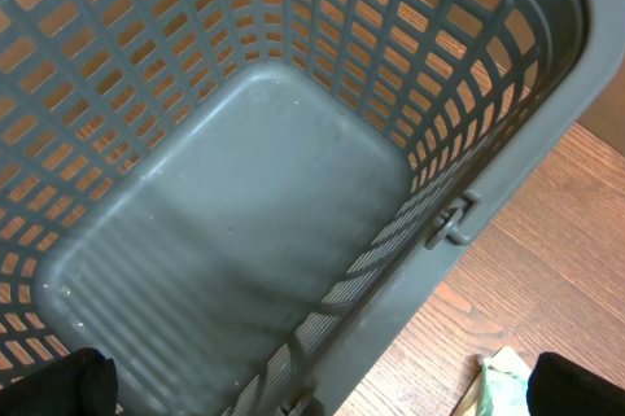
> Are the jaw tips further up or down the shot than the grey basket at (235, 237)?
Down
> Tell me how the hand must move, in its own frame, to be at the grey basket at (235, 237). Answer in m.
Left 0.081m; down 0.130m; forward 0.313m
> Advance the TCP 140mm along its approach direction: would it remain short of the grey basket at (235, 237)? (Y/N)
Y
